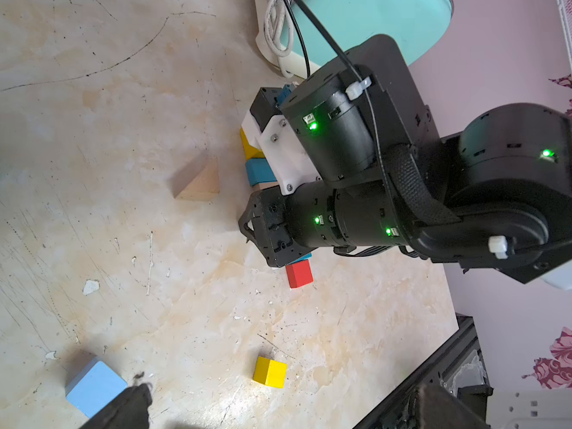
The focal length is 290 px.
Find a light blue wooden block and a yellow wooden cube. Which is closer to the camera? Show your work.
Light blue wooden block: pixel (96, 385), depth ≈ 21.9 cm
Yellow wooden cube: pixel (269, 373), depth ≈ 31.7 cm
Comparison: 21.9 < 31.7
Closer to the camera: light blue wooden block
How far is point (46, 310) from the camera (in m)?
0.232
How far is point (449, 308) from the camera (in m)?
0.650
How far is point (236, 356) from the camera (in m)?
0.323
